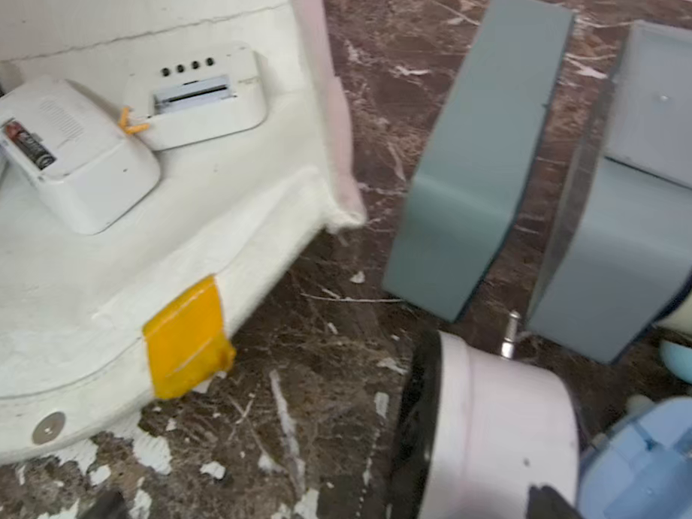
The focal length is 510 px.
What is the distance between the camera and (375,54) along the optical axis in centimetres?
39.8

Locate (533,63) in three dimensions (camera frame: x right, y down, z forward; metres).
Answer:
(0.085, -0.084, 0.232)

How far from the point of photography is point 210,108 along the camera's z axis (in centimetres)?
30.8

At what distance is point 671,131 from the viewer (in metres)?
0.21

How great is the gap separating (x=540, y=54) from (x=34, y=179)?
0.27m

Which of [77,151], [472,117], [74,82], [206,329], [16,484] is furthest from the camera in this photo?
[74,82]

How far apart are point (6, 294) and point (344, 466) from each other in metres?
0.19

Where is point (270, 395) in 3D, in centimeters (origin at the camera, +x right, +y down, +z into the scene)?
(-4.0, 6.4, 26.1)

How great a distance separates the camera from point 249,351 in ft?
0.89

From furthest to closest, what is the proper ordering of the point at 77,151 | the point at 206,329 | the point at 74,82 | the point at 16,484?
the point at 74,82
the point at 77,151
the point at 16,484
the point at 206,329

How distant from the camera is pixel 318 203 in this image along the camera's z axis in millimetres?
164

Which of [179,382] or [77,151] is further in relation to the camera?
[77,151]

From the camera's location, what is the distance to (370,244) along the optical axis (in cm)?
30.6

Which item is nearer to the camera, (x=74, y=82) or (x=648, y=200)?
(x=648, y=200)

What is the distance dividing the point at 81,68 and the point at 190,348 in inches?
10.12

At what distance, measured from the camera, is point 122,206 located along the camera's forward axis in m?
0.29

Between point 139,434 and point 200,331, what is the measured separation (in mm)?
100

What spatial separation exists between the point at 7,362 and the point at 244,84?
19.2 centimetres

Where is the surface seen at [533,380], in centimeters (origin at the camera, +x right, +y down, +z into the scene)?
(6.9, 4.1, 19.4)

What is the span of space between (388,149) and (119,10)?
20.5cm

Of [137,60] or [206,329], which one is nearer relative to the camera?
[206,329]

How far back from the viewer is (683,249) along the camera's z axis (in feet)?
0.63

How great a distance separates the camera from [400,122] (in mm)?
359
